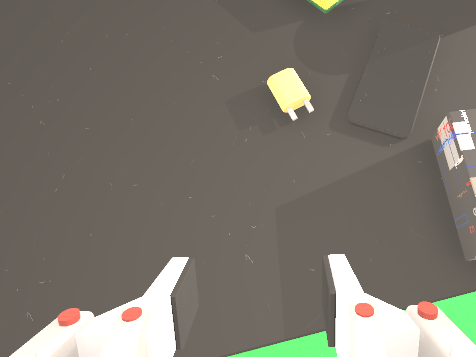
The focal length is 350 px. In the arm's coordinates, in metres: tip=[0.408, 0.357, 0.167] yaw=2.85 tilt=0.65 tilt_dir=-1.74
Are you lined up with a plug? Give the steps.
Plug: at (289, 92)
Going straight down, the gripper lands at: (303, 291)
Error right in the picture ≈ -0.008 m
Error up in the picture ≈ 0.217 m
Picture right, in the arm's axes = (cos(yaw), sin(yaw)) = (cos(2.85), sin(2.85)) = (-0.958, 0.287)
Picture up, in the arm's axes = (-sin(yaw), cos(yaw)) = (-0.287, -0.958)
Move = error right × picture right + error up × picture up = -0.008 × (-0.958, 0.287) + 0.217 × (-0.287, -0.958) = (-0.055, -0.210) m
Goal = tip + move = (0.408, 0.357) + (-0.055, -0.210) = (0.353, 0.147) m
Length of the move = √((-0.055)² + (-0.210)²) = 0.217 m
Lined up (within 0.02 m)? 0.217 ≥ 0.02, so no
